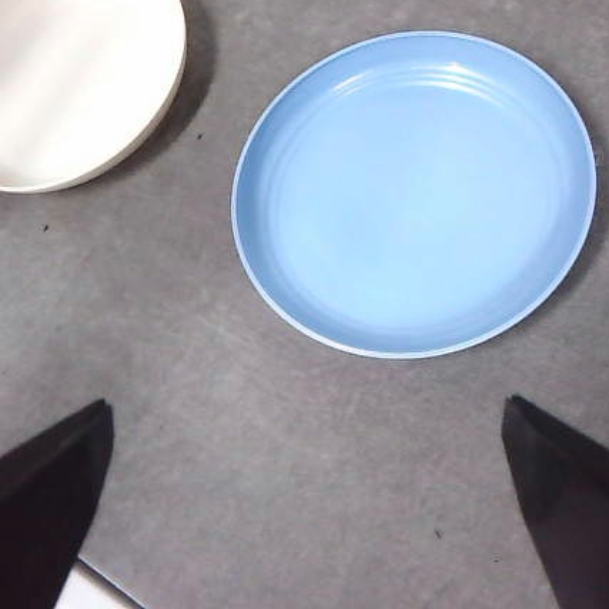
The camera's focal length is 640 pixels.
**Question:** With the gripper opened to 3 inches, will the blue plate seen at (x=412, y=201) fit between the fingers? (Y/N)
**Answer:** N

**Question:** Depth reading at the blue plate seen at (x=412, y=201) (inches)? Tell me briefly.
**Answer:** Maybe 14.8 inches.

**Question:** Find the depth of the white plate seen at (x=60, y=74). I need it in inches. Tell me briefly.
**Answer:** I'd say 19.0 inches.

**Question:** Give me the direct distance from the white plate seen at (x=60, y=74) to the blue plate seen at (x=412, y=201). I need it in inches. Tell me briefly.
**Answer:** It's about 11.3 inches.

